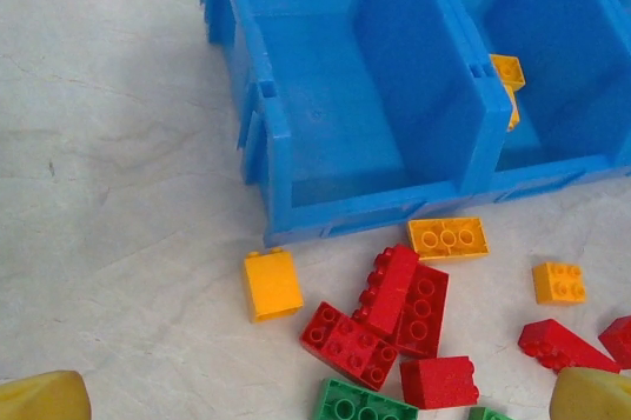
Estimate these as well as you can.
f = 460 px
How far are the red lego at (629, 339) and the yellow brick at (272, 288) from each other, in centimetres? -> The 3D distance between the red lego at (629, 339) and the yellow brick at (272, 288) comes to 28.8 cm.
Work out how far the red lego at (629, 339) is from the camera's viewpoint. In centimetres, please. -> The distance from the camera to the red lego at (629, 339) comes out to 36.3 cm.
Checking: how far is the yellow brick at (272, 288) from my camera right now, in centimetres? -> Measured from the camera, the yellow brick at (272, 288) is 30.0 cm away.
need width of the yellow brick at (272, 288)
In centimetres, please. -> Edge to edge, the yellow brick at (272, 288) spans 3.3 cm.
